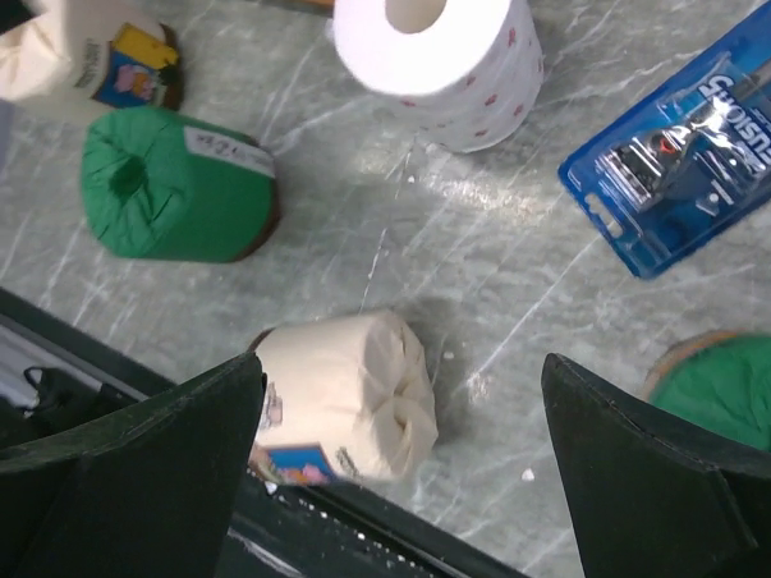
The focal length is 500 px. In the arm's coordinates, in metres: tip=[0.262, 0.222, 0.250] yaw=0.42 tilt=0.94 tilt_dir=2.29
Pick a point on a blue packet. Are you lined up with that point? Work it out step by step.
Blue packet: at (723, 137)
Spot straight below the gripper: (537, 331)
Gap right in the image ≈ 0.115 m
Gap up in the image ≈ 0.121 m
Image right, in the arm's axes = (cos(yaw), sin(yaw)) = (cos(0.42), sin(0.42)) = (0.913, 0.408)
Image up, in the arm's axes = (-sin(yaw), cos(yaw)) = (-0.408, 0.913)
Move = gap right * image right + gap up * image up = 0.115 * (0.913, 0.408) + 0.121 * (-0.408, 0.913) = (0.056, 0.157) m
Target = tip + move = (0.262, 0.222) + (0.056, 0.157) = (0.318, 0.379) m
Distance to move = sqrt(0.056^2 + 0.157^2) = 0.167 m
Lined up (within 0.02 m)? 0.167 >= 0.02, so no
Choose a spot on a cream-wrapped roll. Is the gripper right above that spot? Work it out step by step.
Cream-wrapped roll: at (348, 414)
Spot straight below the gripper: (537, 331)
Gap right in the image ≈ -0.095 m
Gap up in the image ≈ -0.048 m
Image right, in the arm's axes = (cos(yaw), sin(yaw)) = (cos(0.42), sin(0.42)) = (0.913, 0.408)
Image up, in the arm's axes = (-sin(yaw), cos(yaw)) = (-0.408, 0.913)
Move = gap right * image right + gap up * image up = -0.095 * (0.913, 0.408) + (-0.048) * (-0.408, 0.913) = (-0.067, -0.083) m
Target = tip + move = (0.262, 0.222) + (-0.067, -0.083) = (0.195, 0.139) m
Distance to move = sqrt((-0.067)^2 + (-0.083)^2) = 0.107 m
Lined up (within 0.02 m)? 0.107 >= 0.02, so no
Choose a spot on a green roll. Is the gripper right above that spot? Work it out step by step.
Green roll: at (177, 186)
Spot straight below the gripper: (537, 331)
Gap right in the image ≈ -0.228 m
Gap up in the image ≈ 0.103 m
Image right, in the arm's axes = (cos(yaw), sin(yaw)) = (cos(0.42), sin(0.42)) = (0.913, 0.408)
Image up, in the arm's axes = (-sin(yaw), cos(yaw)) = (-0.408, 0.913)
Move = gap right * image right + gap up * image up = -0.228 * (0.913, 0.408) + 0.103 * (-0.408, 0.913) = (-0.250, 0.001) m
Target = tip + move = (0.262, 0.222) + (-0.250, 0.001) = (0.012, 0.223) m
Distance to move = sqrt((-0.250)^2 + 0.001^2) = 0.250 m
Lined up (within 0.02 m)? 0.250 >= 0.02, so no
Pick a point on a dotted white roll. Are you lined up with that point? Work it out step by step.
Dotted white roll: at (453, 64)
Spot straight below the gripper: (537, 331)
Gap right in the image ≈ -0.024 m
Gap up in the image ≈ 0.149 m
Image right, in the arm's axes = (cos(yaw), sin(yaw)) = (cos(0.42), sin(0.42)) = (0.913, 0.408)
Image up, in the arm's axes = (-sin(yaw), cos(yaw)) = (-0.408, 0.913)
Move = gap right * image right + gap up * image up = -0.024 * (0.913, 0.408) + 0.149 * (-0.408, 0.913) = (-0.083, 0.126) m
Target = tip + move = (0.262, 0.222) + (-0.083, 0.126) = (0.179, 0.348) m
Distance to move = sqrt((-0.083)^2 + 0.126^2) = 0.151 m
Lined up (within 0.02 m)? 0.151 >= 0.02, so no
